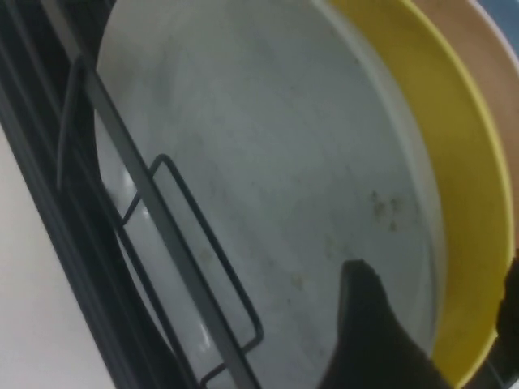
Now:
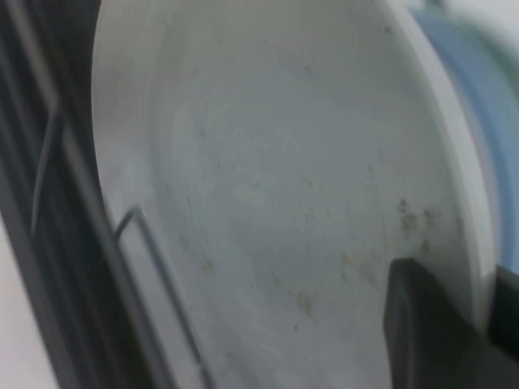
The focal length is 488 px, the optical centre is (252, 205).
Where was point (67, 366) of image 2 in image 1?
[100, 320]
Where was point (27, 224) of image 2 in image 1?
[51, 180]
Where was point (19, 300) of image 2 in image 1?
[48, 257]
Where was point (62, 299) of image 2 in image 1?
[91, 254]
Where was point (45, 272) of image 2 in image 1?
[72, 228]
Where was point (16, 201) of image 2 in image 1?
[39, 157]
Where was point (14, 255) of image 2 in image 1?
[40, 213]
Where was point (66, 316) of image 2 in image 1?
[96, 270]
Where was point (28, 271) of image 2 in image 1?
[55, 227]
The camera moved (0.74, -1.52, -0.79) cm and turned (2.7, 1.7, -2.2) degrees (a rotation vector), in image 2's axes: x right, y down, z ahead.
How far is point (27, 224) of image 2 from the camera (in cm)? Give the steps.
In image 1: (51, 180)
Lens distortion: small
Corrected for the turn = (51, 180) rotated by (-2.7, -1.7, 2.2) degrees = (35, 195)
Parallax in y = 195 - 224 = -29 px
Pixels from centre = 195 - 205 = -10 px
Depth = (focal length * move down - pixels from centre * move ahead) / parallax = (488 * (-1.52) - (-10) * (-0.79)) / (-29) = (-741.76 - 7.9) / (-29) = -749.66 / (-29) = 25.9 cm
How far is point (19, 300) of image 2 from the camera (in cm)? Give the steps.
In image 1: (48, 257)
Lens distortion: small
Corrected for the turn = (48, 257) rotated by (-2.7, -1.7, 2.2) degrees = (27, 273)
Parallax in y = 273 - 300 = -27 px
Pixels from centre = 273 - 205 = 68 px
Depth = (focal length * move down - pixels from centre * move ahead) / parallax = (488 * (-1.52) - 68 * (-0.79)) / (-27) = (-741.76 - (-53.72)) / (-27) = -688.04 / (-27) = 25.5 cm
